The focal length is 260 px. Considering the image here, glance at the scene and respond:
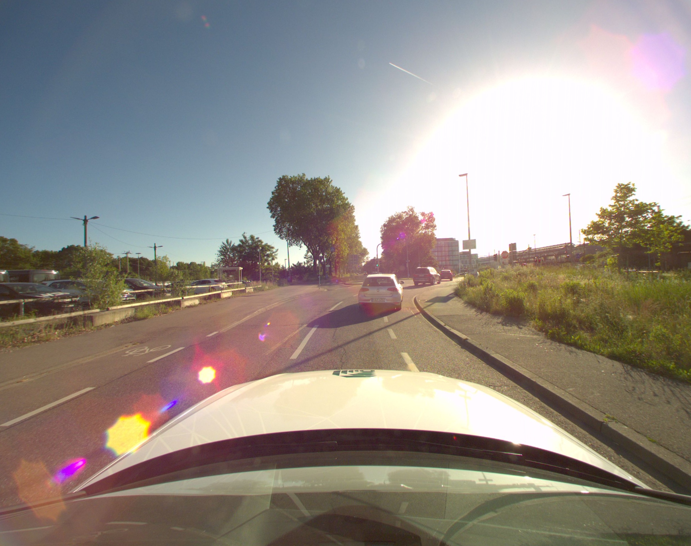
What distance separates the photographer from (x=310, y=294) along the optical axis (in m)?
20.1

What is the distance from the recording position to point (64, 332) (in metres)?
7.29

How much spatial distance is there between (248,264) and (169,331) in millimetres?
25151

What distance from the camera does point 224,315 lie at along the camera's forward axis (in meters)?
10.1

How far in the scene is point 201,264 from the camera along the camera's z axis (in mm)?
73145

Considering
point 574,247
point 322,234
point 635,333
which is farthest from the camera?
point 322,234

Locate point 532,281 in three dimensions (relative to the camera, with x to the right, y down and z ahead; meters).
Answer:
(8.87, 0.50, 12.60)

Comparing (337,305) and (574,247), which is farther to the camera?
(574,247)

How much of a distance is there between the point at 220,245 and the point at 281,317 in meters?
25.3

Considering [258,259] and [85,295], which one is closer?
[85,295]

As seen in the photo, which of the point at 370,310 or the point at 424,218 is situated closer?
the point at 370,310

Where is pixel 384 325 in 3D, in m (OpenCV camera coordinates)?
(1.00, 1.55, 7.52)

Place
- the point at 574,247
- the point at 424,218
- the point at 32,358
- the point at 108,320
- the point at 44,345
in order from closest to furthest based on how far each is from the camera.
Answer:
the point at 32,358
the point at 44,345
the point at 108,320
the point at 574,247
the point at 424,218

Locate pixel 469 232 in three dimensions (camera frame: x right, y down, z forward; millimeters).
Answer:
(9196, -2981, 20016)

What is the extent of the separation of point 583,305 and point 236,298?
53.3ft

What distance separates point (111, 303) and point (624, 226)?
94.8 feet

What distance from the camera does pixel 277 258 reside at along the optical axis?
34.8 metres

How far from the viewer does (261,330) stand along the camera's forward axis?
7.27 meters

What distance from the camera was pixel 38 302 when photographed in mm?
10038

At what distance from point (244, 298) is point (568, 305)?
1617cm

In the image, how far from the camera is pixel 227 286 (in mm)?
21514

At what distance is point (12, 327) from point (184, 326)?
14.1 feet

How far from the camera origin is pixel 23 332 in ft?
22.2
